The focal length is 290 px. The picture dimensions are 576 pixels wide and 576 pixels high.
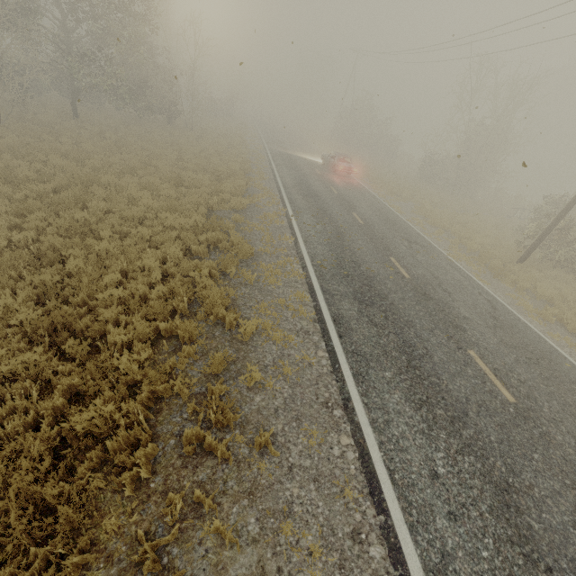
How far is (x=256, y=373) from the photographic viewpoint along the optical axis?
17.2 ft

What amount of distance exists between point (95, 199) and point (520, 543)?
13.4m

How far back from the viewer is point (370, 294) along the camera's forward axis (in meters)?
8.86

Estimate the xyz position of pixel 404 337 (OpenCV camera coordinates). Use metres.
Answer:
(3.01, 1.26, 7.43)

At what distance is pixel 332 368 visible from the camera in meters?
6.30

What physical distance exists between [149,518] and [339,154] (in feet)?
83.0

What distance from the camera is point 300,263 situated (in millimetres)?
10031

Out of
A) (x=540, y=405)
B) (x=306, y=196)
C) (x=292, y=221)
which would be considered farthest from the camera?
(x=306, y=196)

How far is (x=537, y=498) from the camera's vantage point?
15.1ft

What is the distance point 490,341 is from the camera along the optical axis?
8.05 meters

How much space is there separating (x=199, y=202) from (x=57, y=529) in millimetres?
11071

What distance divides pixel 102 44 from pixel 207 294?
78.5 feet

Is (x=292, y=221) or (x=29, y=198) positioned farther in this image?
(x=292, y=221)

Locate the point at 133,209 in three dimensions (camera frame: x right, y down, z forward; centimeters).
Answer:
(-588, -300, 1098)

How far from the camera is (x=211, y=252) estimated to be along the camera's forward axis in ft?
31.3

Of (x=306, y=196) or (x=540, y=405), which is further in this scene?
(x=306, y=196)

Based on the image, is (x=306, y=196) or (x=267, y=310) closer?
(x=267, y=310)

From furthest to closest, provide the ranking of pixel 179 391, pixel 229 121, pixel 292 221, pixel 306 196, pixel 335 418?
pixel 229 121, pixel 306 196, pixel 292 221, pixel 335 418, pixel 179 391

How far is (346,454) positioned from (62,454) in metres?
4.31

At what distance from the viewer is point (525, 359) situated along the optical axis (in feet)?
25.3

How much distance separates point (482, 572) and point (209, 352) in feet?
17.4
